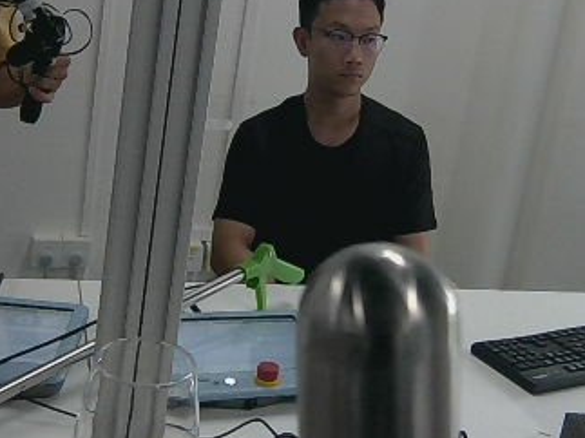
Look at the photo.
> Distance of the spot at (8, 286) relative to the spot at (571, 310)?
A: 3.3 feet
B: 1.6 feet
A
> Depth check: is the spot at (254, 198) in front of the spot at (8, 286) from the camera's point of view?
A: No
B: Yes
A
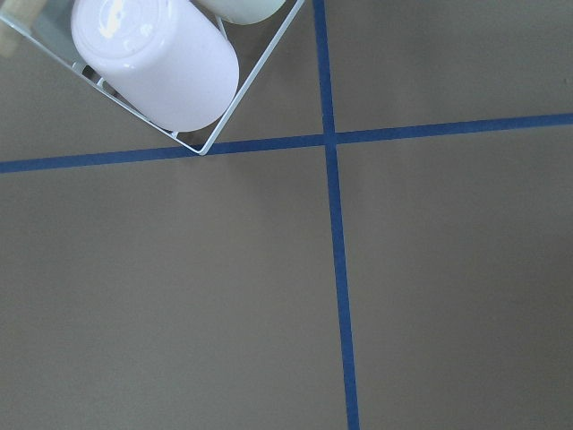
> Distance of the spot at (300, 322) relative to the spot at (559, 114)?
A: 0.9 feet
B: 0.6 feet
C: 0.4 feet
A
